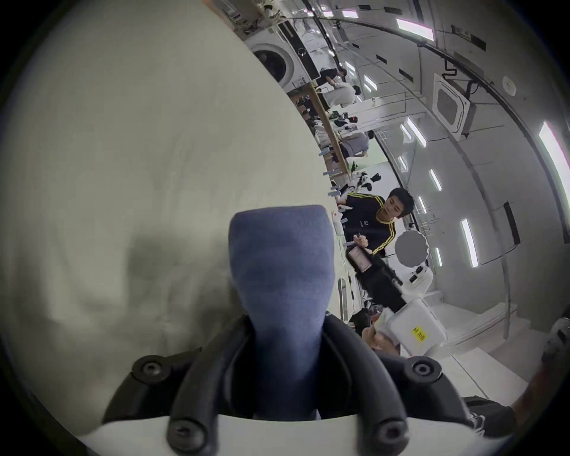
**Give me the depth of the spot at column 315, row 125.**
Roughly 383.7 centimeters.

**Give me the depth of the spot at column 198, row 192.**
Roughly 15.7 centimeters.

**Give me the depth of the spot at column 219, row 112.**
Roughly 20.7 centimeters.

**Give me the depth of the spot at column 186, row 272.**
Roughly 12.7 centimeters.

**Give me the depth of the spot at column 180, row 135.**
Roughly 14.1 centimeters.

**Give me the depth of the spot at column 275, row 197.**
Roughly 31.2 centimeters.

